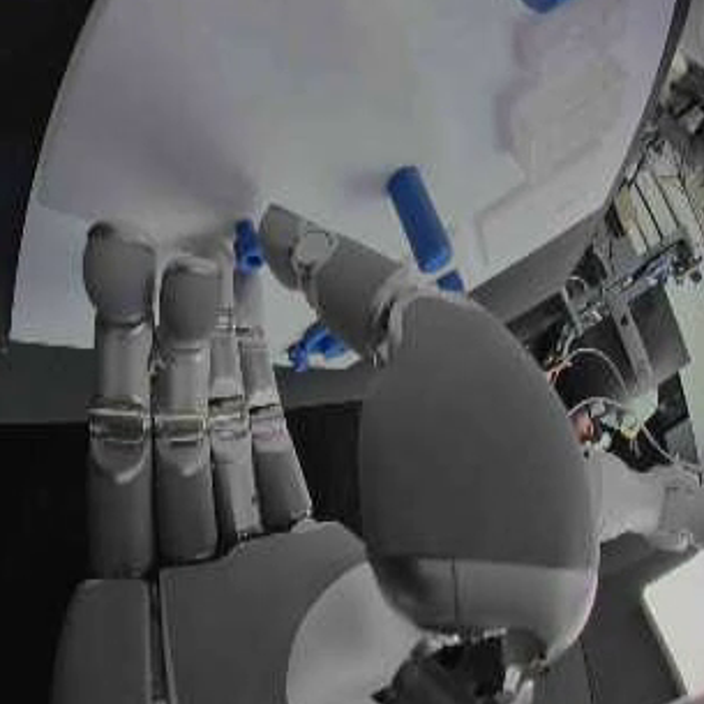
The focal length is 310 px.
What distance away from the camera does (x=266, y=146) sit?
107 mm

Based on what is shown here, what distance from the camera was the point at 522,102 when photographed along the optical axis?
131mm

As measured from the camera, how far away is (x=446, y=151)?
0.488ft

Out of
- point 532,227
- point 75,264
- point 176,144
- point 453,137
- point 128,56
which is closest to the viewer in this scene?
point 128,56

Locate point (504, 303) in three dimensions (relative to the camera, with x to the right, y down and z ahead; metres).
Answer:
(0.271, -0.067, 0.515)

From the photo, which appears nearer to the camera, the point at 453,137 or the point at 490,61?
the point at 490,61

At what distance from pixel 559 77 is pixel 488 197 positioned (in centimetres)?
8.7

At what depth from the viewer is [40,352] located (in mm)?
142

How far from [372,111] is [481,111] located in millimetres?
61

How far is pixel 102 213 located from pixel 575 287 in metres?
1.93

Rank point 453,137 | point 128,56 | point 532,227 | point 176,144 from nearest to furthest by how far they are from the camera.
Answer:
point 128,56, point 176,144, point 453,137, point 532,227

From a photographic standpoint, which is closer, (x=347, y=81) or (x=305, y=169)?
(x=347, y=81)

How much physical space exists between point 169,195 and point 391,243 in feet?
0.47

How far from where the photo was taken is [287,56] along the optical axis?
8.1cm

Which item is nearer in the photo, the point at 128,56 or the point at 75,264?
the point at 128,56

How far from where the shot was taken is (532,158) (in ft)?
0.54

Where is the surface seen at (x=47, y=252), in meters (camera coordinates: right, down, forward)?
(-0.132, -0.035, 0.090)

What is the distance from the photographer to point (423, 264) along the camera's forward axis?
124 mm

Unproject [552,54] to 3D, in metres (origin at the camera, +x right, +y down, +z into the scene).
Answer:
(0.098, -0.110, 0.103)

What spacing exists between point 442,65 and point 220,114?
8.9cm

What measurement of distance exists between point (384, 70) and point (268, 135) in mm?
49

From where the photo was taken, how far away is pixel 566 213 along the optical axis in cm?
27.1

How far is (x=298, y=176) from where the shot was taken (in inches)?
5.09
